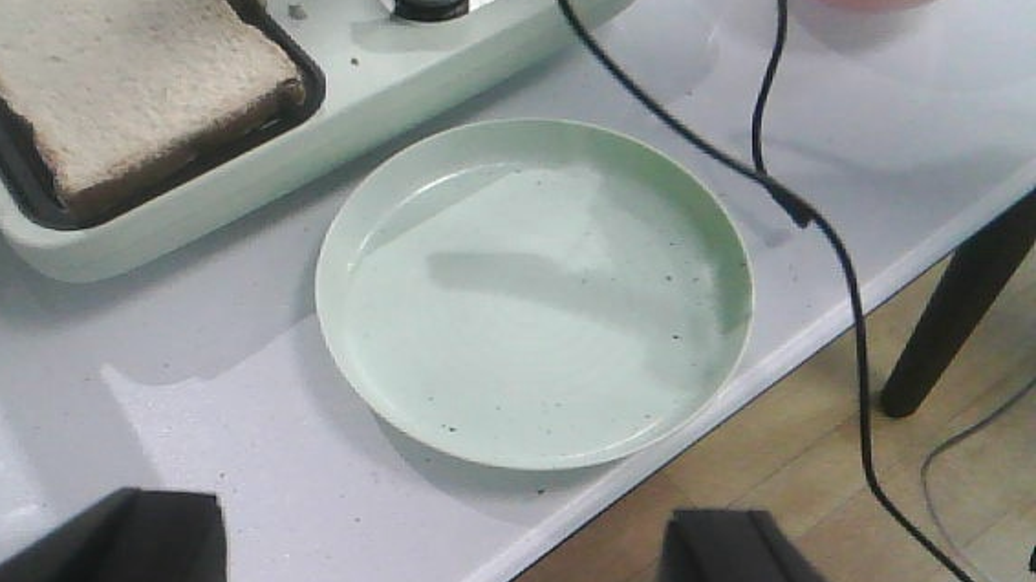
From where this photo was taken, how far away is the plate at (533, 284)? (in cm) 39.9
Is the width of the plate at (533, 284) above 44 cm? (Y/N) N
